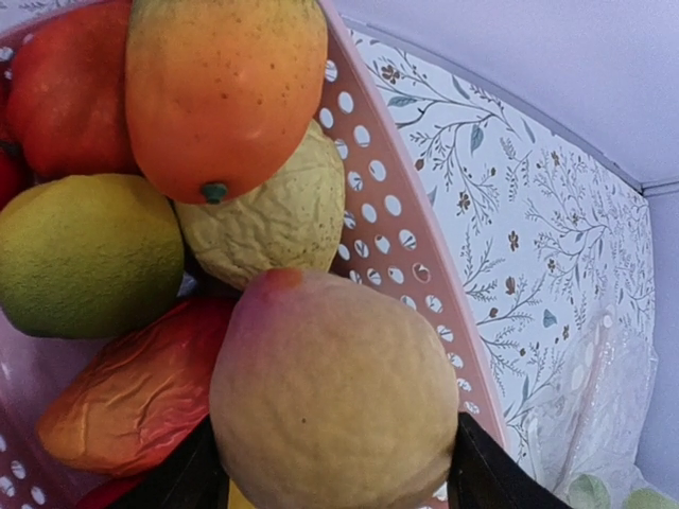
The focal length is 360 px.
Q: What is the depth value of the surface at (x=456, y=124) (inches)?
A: 10.6
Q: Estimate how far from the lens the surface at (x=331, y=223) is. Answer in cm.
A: 12.8
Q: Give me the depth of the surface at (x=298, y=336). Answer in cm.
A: 7.8
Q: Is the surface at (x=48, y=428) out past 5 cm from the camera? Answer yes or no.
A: Yes.
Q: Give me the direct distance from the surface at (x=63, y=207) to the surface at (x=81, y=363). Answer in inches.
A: 3.5
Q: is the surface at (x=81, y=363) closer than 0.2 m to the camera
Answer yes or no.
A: Yes.
